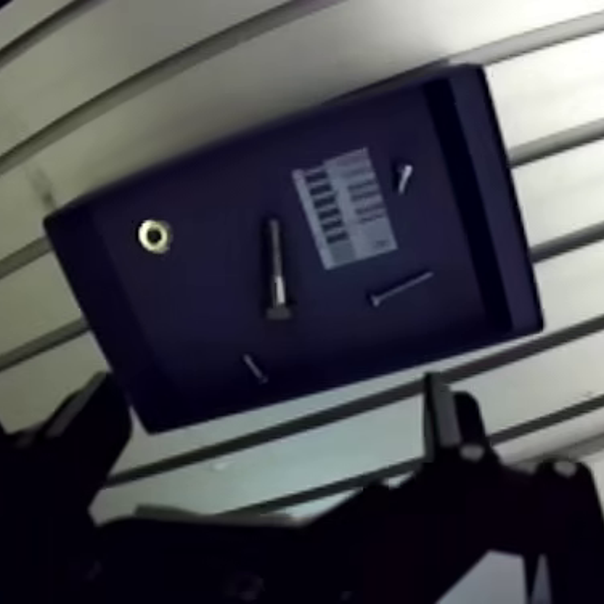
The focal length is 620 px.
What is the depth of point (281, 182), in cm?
27.5
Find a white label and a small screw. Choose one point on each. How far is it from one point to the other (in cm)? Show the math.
White label: pixel (338, 187), depth ≈ 27.6 cm
Small screw: pixel (383, 296), depth ≈ 29.4 cm
Difference across the image ≈ 5.3 cm
Depth difference = 29.4 - 27.6 = 1.8 cm
Distance = sqrt(difference across the image^2 + depth difference^2) = sqrt(5.3^2 + 1.8^2) = 5.6 cm
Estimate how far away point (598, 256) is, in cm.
29.9
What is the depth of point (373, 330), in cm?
30.7
